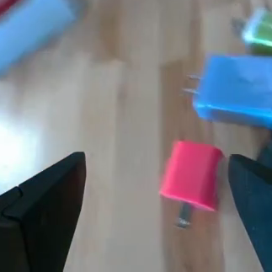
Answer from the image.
To be in line with the red plug block at 194,173, the fingertips should slide 3 cm to the right.
Depth-wise, along the approach, the red plug block at 194,173 lies in front of the fingers by 6 cm.
According to the wrist camera, the red plug block at 194,173 sits relative to the claw's center line at 3 cm down.
